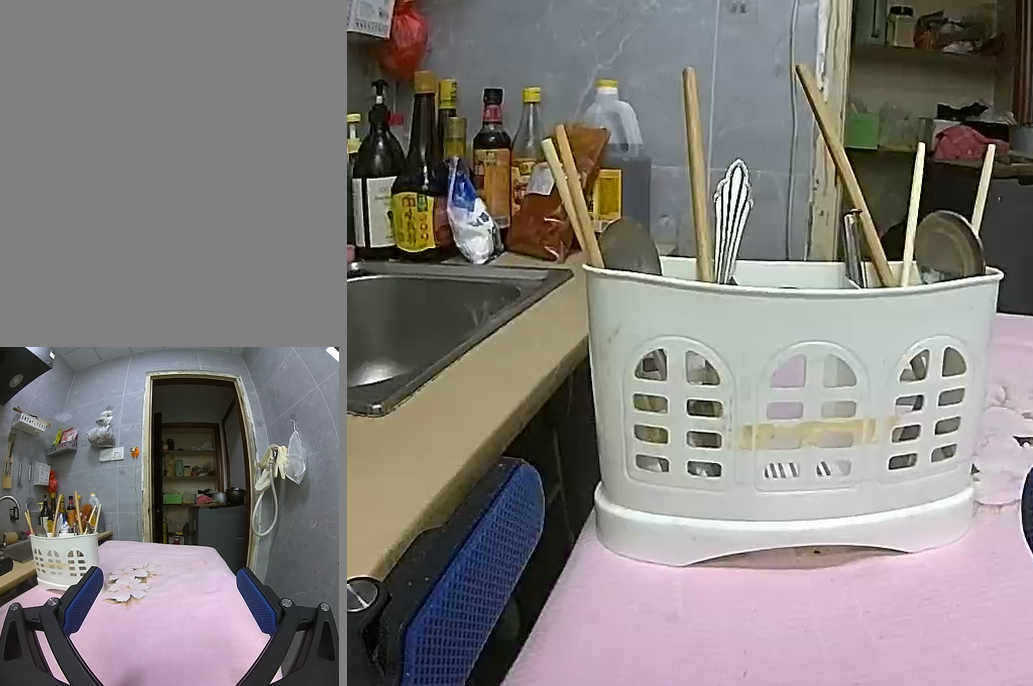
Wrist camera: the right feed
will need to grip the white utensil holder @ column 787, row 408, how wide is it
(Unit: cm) around 17.2 cm
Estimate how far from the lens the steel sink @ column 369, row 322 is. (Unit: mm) around 696 mm
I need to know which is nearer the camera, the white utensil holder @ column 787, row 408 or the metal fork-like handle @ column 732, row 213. the white utensil holder
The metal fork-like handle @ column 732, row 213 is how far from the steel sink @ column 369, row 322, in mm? around 659 mm
